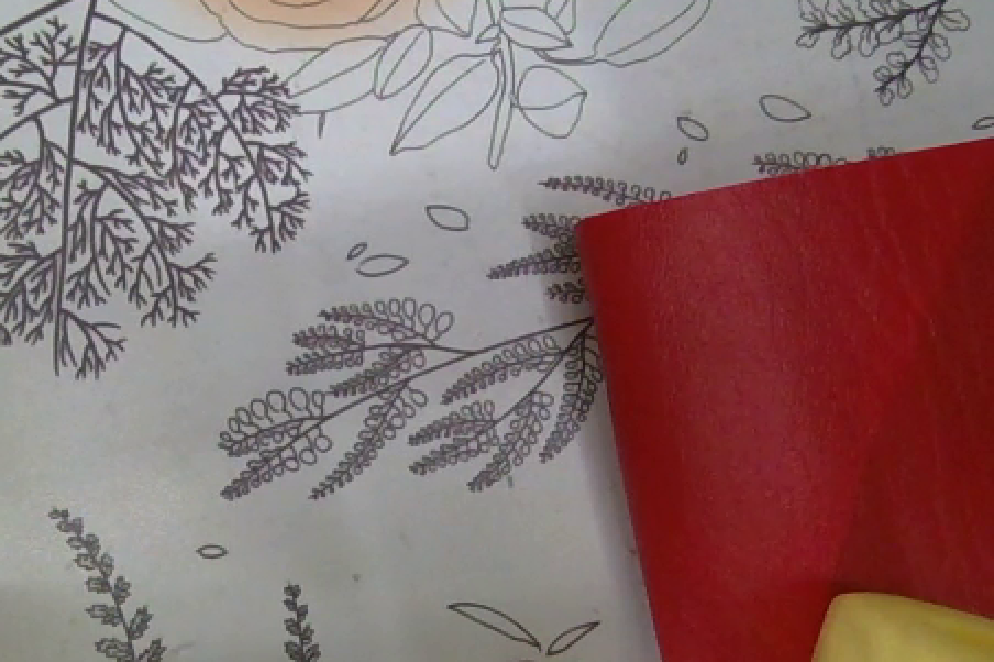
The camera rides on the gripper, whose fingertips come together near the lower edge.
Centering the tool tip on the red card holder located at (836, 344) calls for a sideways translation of 5.0cm to the right.
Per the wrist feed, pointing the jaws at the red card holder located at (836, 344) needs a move up.
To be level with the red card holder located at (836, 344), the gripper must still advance 1.6cm.
